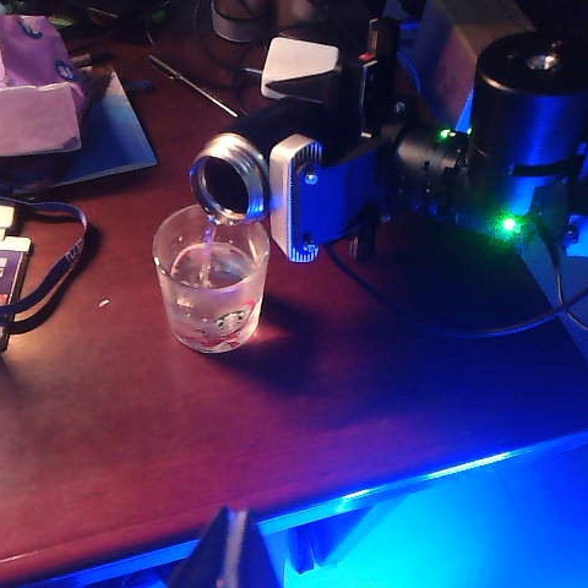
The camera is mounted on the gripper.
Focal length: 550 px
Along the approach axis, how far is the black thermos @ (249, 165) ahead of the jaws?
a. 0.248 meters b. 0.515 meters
a

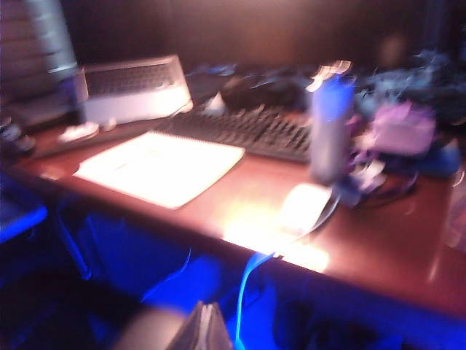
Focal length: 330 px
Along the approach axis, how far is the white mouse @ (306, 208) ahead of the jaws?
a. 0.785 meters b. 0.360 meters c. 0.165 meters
b

